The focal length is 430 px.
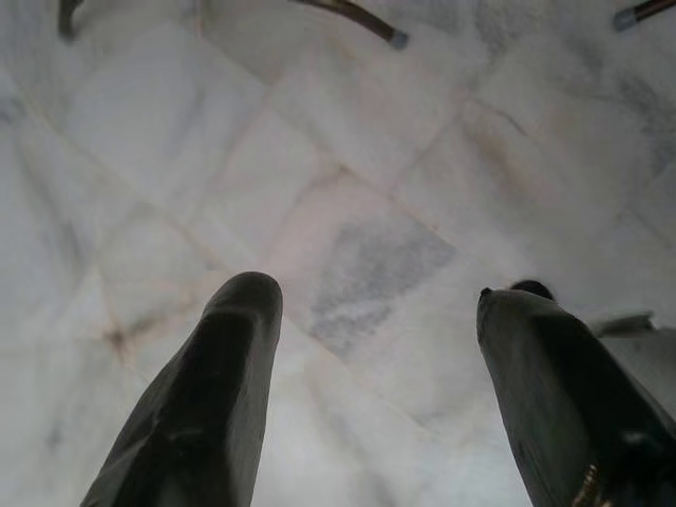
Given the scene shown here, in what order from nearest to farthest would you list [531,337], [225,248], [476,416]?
[531,337]
[476,416]
[225,248]

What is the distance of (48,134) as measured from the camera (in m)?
0.827

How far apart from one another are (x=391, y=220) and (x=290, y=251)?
6.52 inches

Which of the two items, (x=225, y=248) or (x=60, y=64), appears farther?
(x=60, y=64)

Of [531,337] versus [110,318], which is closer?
[531,337]

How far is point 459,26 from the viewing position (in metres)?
0.668

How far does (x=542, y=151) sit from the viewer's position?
63.4cm

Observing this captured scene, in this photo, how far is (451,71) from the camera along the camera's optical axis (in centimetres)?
66.5

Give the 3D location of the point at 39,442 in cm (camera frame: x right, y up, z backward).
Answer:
(-53.0, -33.6, -77.1)

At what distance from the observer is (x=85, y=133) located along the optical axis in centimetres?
81.7

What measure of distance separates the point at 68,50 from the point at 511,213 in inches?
34.38

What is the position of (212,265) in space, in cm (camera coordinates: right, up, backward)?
(-20.5, -2.0, -71.1)

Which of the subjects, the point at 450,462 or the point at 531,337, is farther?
the point at 450,462

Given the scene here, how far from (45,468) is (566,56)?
1.096 m

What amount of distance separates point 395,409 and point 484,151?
1.343ft

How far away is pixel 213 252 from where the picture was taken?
2.338 feet

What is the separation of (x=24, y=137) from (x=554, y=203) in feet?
3.124

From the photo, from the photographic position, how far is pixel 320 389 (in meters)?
0.667

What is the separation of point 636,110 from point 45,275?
3.318 feet

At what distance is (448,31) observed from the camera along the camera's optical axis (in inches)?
26.38

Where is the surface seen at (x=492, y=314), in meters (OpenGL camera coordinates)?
(0.034, -0.013, -0.095)

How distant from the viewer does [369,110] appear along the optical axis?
683 millimetres

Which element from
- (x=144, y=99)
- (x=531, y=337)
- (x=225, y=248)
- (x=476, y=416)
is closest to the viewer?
(x=531, y=337)
